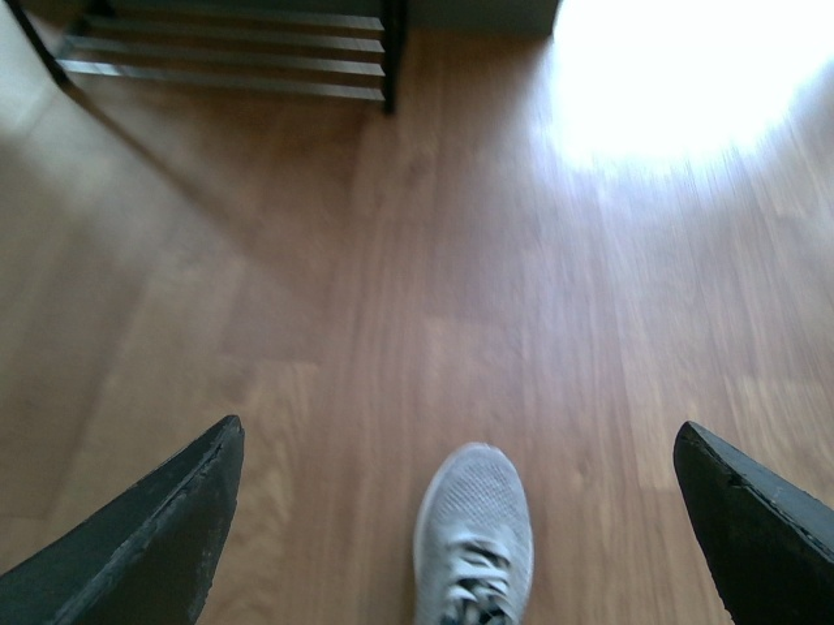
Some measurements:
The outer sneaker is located 40.7 cm from the end effector's fingertips.
